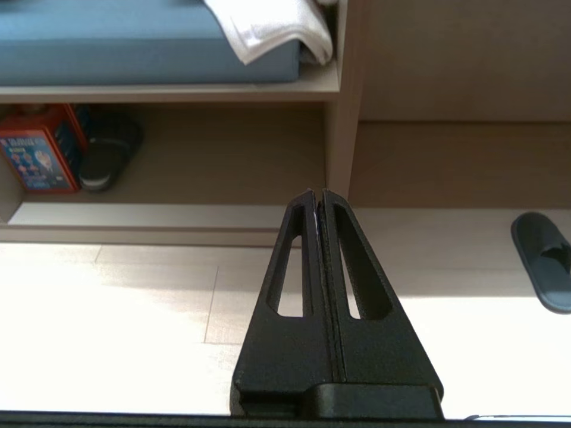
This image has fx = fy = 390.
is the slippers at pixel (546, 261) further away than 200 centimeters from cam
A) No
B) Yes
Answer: A
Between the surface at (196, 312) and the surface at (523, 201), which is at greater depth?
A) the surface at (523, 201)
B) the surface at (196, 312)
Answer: A
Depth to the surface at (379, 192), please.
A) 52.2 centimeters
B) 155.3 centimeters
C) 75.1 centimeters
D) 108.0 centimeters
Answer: D
